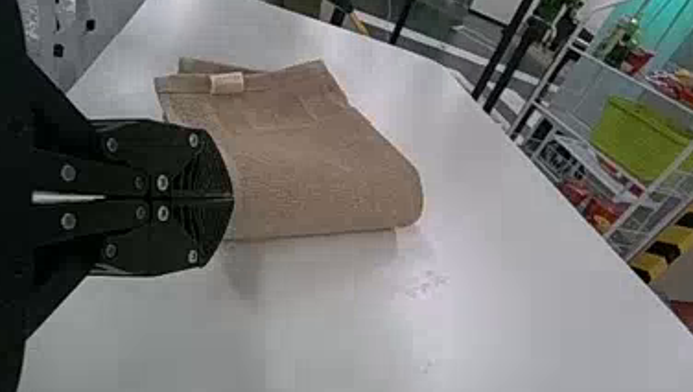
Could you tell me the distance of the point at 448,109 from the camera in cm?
68.9

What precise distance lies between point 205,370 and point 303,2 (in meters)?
2.103

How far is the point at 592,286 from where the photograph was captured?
1.292 feet

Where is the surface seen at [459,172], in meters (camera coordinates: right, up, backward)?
(0.144, 0.030, -0.499)

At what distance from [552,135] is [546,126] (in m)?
0.674

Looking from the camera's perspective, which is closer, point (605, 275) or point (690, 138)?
point (605, 275)

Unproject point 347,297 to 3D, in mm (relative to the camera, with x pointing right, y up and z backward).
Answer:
(1, -69, -273)

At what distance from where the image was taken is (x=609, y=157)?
150.5 centimetres

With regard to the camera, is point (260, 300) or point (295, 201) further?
point (295, 201)

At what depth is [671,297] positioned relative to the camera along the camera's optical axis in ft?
6.995

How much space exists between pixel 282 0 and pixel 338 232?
81.29 inches

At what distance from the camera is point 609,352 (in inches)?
12.64

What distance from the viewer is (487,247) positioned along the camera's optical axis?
0.384 metres

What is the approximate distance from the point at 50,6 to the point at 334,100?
1.203 meters

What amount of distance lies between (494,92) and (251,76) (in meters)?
2.340

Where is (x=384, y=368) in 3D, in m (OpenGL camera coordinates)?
(0.023, -0.104, -0.239)

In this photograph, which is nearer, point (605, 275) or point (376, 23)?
point (605, 275)

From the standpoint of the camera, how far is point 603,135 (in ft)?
4.980

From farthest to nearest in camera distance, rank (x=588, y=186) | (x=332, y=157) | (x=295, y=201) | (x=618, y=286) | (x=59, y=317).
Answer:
(x=588, y=186) > (x=618, y=286) > (x=332, y=157) > (x=295, y=201) > (x=59, y=317)

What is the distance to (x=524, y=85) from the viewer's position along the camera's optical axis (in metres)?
5.802

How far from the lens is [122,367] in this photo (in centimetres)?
19.2

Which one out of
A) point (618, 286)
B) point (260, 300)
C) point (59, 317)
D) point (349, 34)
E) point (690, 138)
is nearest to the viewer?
point (59, 317)

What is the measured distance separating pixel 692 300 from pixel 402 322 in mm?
2806
